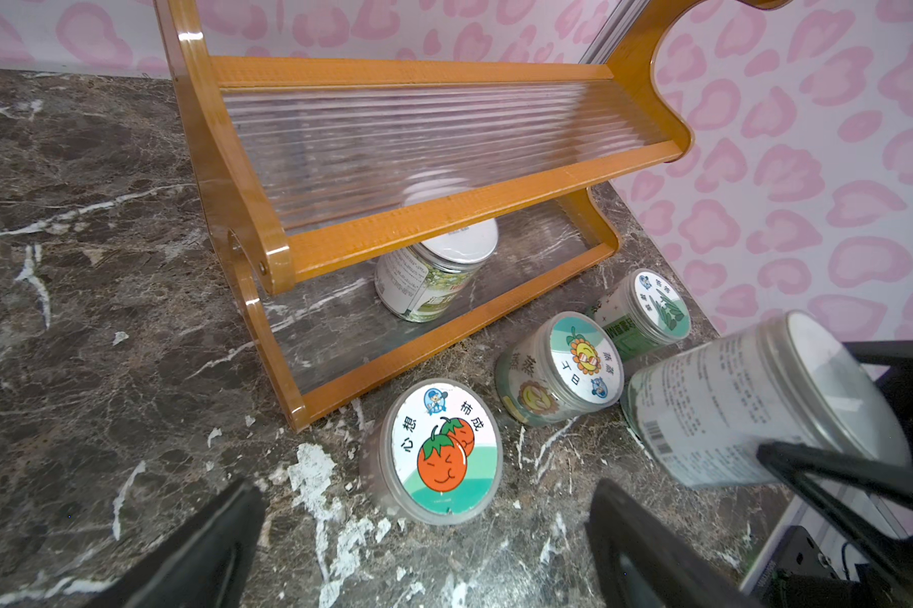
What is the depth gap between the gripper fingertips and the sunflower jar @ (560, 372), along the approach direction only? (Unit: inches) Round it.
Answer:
6 in
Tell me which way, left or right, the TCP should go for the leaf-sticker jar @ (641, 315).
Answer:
Right
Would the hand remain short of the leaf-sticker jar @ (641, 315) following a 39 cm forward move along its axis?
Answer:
Nope
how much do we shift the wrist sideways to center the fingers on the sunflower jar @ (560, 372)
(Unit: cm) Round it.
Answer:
Right 11 cm
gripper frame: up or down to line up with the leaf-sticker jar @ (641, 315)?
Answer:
Down
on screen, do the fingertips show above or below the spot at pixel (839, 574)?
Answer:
Above
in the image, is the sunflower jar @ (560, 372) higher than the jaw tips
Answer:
Yep
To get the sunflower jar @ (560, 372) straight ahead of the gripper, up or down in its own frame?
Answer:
Down
